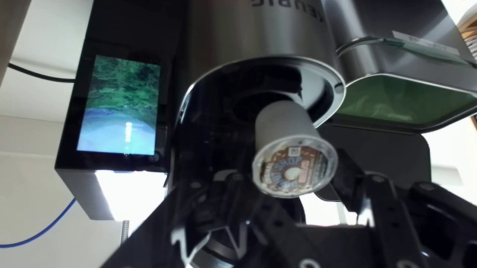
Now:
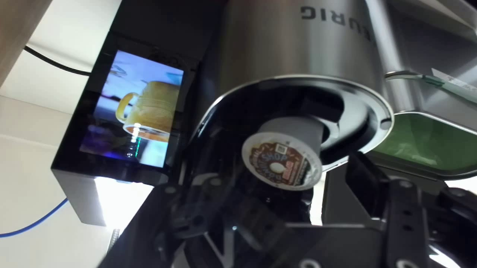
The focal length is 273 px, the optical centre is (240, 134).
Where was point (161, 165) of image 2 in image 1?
[152, 152]
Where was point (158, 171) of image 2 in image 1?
[152, 158]
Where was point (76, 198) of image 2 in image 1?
[82, 195]
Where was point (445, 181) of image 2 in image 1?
[422, 134]
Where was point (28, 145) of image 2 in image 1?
[26, 158]
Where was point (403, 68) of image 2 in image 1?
[365, 35]
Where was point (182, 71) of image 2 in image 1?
[159, 66]
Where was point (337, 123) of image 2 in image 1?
[298, 93]
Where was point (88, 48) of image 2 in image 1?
[69, 55]
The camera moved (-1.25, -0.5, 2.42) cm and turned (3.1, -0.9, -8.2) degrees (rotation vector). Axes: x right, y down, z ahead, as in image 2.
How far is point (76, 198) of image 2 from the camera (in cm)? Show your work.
Match in image 1: (82, 195)
Lens distortion: small
Corrected for the turn = (82, 195) rotated by (-3.1, 0.9, 8.2) degrees = (78, 187)
Parallax in y = 187 - 198 = -11 px
Pixels from centre = 187 - 134 = 53 px
Depth = (focal length * move down - pixels from centre * move ahead) / parallax = (273 * (-0.5) - 53 * 2.42) / (-11) = (-136.5 - 128.26) / (-11) = -264.76 / (-11) = 24.1 cm
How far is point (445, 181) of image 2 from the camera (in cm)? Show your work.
Match in image 1: (422, 134)
Lens distortion: small
Corrected for the turn = (422, 134) rotated by (-3.1, 0.9, 8.2) degrees = (426, 175)
Parallax in x = 426 - 445 = -19 px
Pixels from centre = 426 - 240 = 186 px
Depth = (focal length * move right - pixels from centre * move ahead) / parallax = (273 * (-1.25) - 186 * 2.42) / (-19) = (-341.25 - 450.12) / (-19) = -791.37 / (-19) = 41.7 cm
